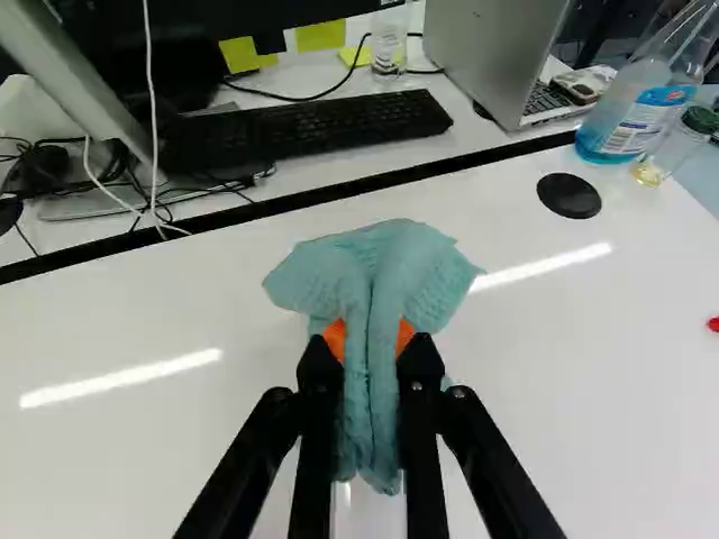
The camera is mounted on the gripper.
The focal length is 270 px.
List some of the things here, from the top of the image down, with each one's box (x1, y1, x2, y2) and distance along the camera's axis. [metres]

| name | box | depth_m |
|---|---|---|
| silver laptop | [424, 0, 591, 131] | 0.398 |
| small glass bottle | [371, 0, 411, 82] | 0.423 |
| yellow sticky note | [295, 19, 346, 53] | 0.402 |
| yellow sticky note | [219, 37, 277, 74] | 0.384 |
| yellow sticky note | [338, 45, 371, 67] | 0.567 |
| black keyboard | [524, 82, 572, 116] | 0.465 |
| black keyboard | [161, 90, 453, 173] | 0.396 |

